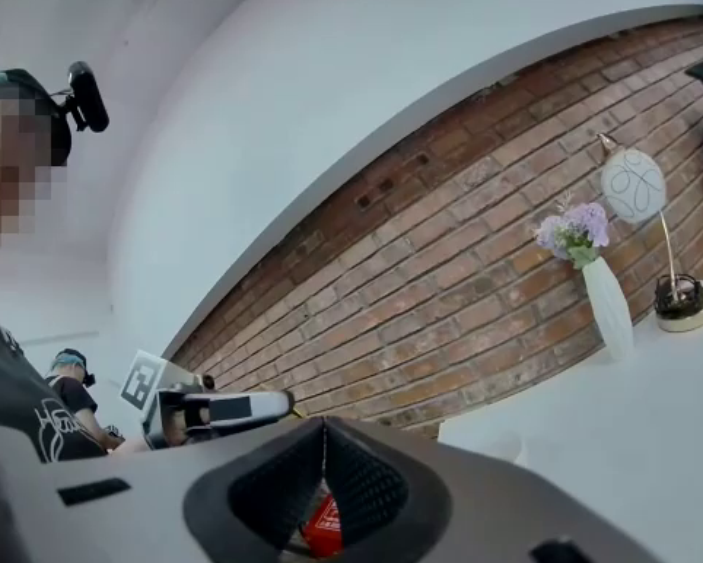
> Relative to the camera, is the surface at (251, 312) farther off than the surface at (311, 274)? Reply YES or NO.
YES
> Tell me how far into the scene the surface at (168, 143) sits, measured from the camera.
935 millimetres
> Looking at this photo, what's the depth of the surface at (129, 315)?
1216 millimetres
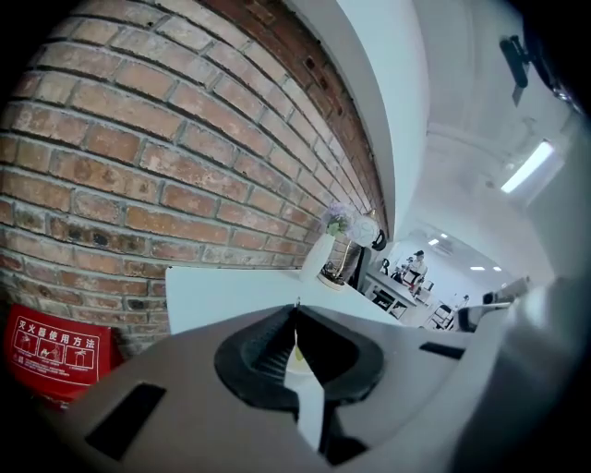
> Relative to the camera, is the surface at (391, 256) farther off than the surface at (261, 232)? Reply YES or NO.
YES
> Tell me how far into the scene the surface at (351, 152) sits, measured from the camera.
531 millimetres
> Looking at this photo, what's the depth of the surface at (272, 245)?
466 millimetres
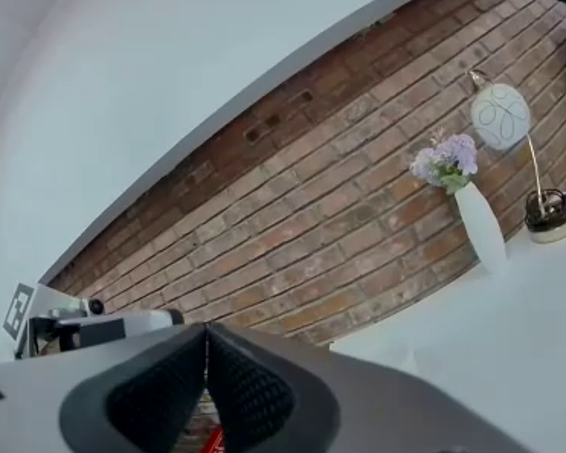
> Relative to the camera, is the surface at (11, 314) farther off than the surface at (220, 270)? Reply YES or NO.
NO
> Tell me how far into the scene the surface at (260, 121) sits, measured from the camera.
653 millimetres
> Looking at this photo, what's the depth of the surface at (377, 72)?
590 millimetres
